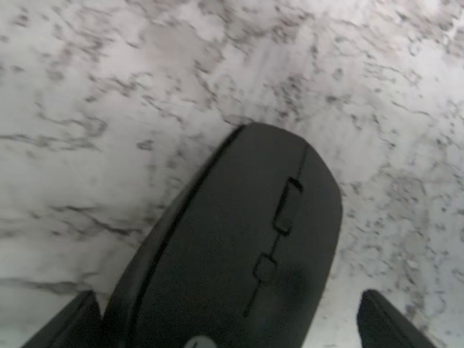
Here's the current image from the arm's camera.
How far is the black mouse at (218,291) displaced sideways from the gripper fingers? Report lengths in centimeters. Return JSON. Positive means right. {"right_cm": -0.5}
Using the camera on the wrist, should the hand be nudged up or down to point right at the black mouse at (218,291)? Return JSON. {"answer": "up"}
